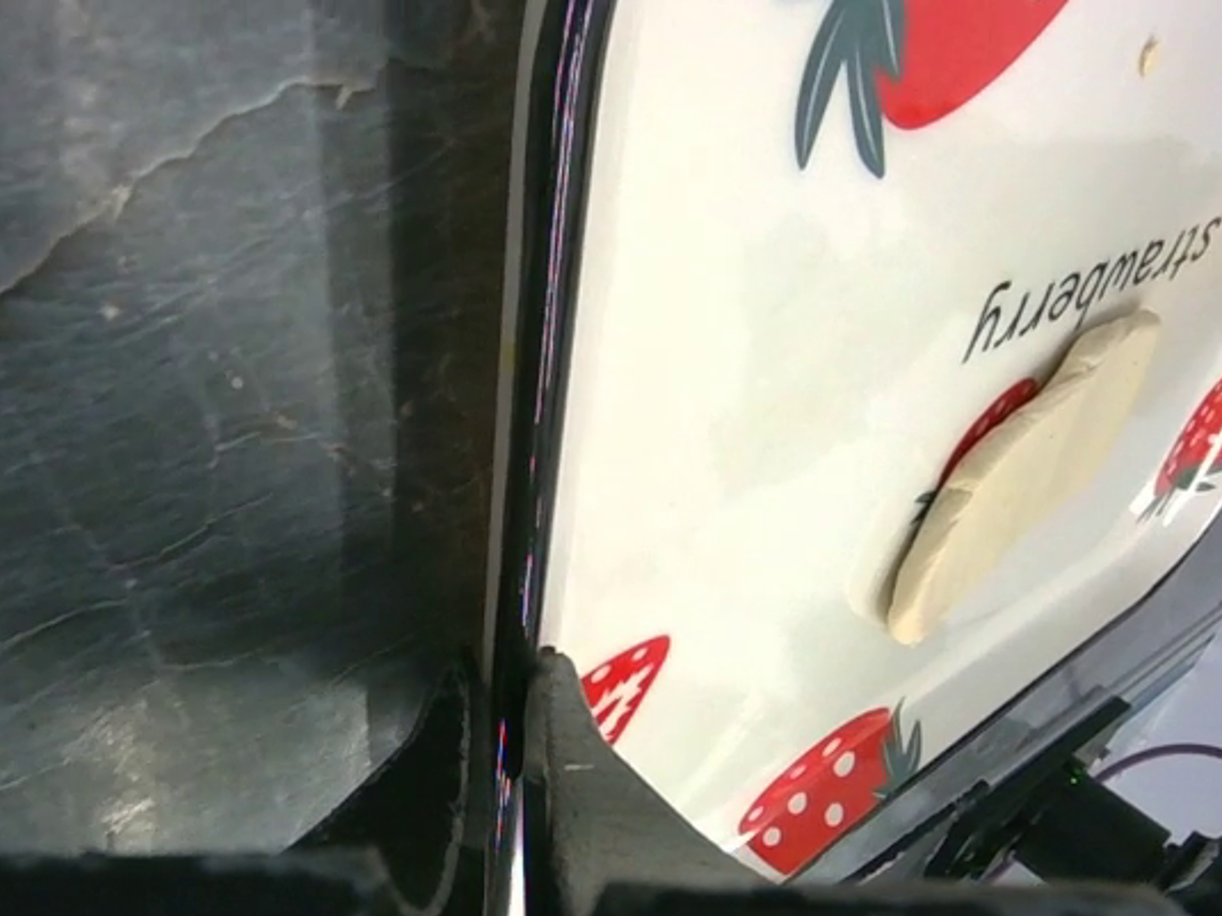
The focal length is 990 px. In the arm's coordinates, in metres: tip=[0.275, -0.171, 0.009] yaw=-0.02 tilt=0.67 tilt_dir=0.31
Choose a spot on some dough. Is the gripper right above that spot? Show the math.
Dough: at (1042, 451)
Where the gripper would land: (485, 651)
Error right in the image ≈ 0.160 m
Error up in the image ≈ -0.022 m (as if seen from straight overhead; perspective puts the point's pixel above the landing spot)
Image right, in the arm's axes = (cos(yaw), sin(yaw)) = (cos(-0.02), sin(-0.02)) = (1.000, -0.020)
Image up, in the arm's axes = (-sin(yaw), cos(yaw)) = (0.020, 1.000)
Move = error right × image right + error up × image up = 0.160 × (1.000, -0.020) + (-0.022) × (0.020, 1.000) = (0.160, -0.025) m
New position = tip + move = (0.275, -0.171) + (0.160, -0.025) = (0.435, -0.196) m
Length of the move = √(0.160² + (-0.025)²) = 0.162 m
Lined up (within 0.02 m)? 0.162 ≥ 0.02, so no
